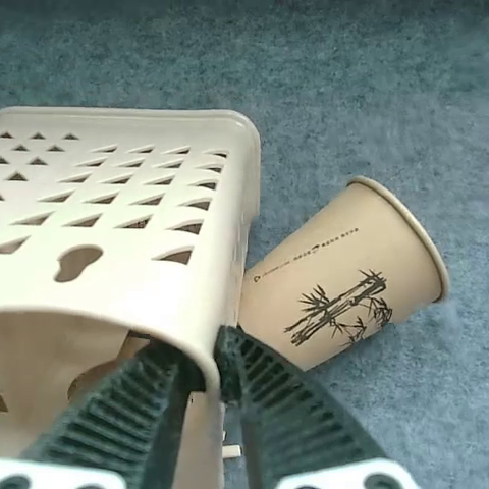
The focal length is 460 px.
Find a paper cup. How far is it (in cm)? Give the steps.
Location: (343, 276)
Opposite edges: (293, 232), (378, 329)
Span in pixels = √((378 - 293)² + (329 - 232)²) = 129 px
Actual span ≈ 6.4 cm
Depth = focal length × actual span / span in pixels = 460 × 6.4 / 129 = 22.8 cm
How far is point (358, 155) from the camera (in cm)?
28.5
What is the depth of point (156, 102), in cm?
29.8
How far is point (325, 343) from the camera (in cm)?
22.0
